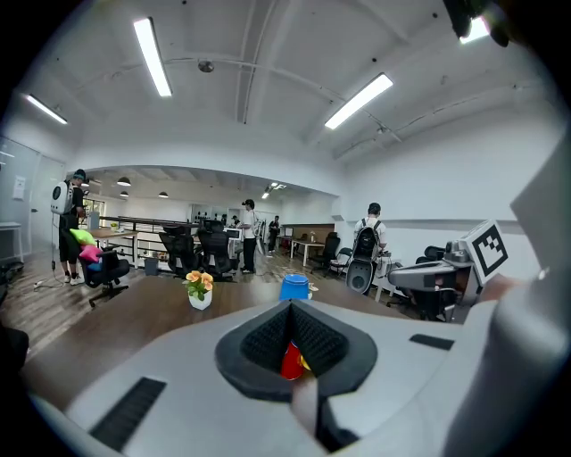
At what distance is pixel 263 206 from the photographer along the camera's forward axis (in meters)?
5.165

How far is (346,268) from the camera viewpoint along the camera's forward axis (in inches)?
117.25

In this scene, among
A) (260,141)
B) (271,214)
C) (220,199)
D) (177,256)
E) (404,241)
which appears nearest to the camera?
(177,256)

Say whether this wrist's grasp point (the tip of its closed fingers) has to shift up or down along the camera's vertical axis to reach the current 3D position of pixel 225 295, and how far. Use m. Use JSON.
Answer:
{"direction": "down", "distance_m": 0.242}

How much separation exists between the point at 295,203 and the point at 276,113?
11.325 ft

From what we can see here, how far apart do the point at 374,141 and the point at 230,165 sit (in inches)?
114.67

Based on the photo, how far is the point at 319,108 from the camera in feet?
6.477

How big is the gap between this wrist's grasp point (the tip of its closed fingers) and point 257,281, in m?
2.648

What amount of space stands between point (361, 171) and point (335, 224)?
1.520 metres

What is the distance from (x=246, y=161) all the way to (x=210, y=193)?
8.835 ft

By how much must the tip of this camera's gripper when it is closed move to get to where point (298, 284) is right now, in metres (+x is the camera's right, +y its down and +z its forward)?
(0.012, 0.046, 0.131)

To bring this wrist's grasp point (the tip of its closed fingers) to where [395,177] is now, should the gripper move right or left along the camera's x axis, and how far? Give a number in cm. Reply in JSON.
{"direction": "right", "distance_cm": 202.4}

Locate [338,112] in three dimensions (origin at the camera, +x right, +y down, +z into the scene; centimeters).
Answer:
(73.1, -170.2, 149.6)

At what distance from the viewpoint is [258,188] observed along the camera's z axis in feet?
16.476

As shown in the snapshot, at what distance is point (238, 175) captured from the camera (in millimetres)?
2592

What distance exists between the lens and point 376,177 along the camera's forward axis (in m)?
2.414

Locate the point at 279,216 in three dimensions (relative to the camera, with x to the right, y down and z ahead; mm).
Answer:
(-324, -591, 5394)

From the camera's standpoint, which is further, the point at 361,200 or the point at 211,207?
the point at 211,207

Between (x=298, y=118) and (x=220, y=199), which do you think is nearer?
(x=298, y=118)

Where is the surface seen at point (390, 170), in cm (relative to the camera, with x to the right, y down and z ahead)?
(200.3, -117.7, 212.5)

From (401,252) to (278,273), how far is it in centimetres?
262.5

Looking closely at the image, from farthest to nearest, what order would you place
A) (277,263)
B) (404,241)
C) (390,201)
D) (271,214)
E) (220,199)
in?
(271,214) → (220,199) → (277,263) → (390,201) → (404,241)

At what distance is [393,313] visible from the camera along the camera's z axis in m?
0.453

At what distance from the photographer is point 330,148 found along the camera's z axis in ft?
10.130

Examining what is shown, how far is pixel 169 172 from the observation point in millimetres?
3351

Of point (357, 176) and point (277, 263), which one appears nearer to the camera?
point (357, 176)

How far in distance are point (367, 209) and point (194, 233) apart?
3.758 meters
